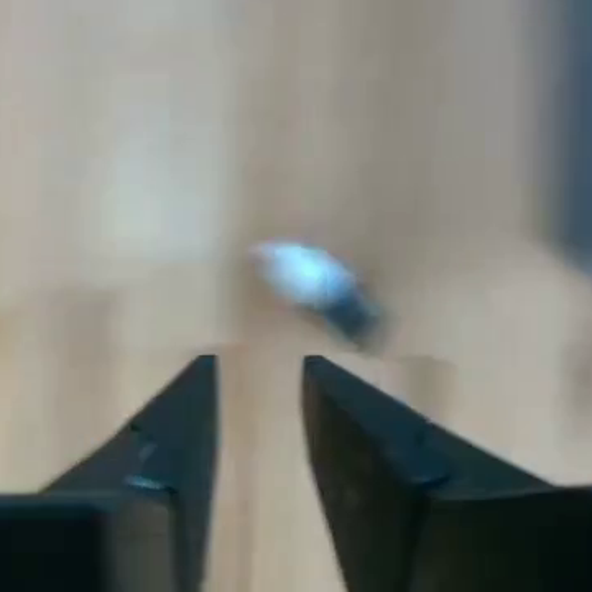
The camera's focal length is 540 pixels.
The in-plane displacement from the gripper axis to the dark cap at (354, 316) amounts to 4.1 centimeters to the right and 2.4 centimeters down.
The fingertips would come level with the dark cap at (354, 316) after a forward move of 9.4 centimeters.
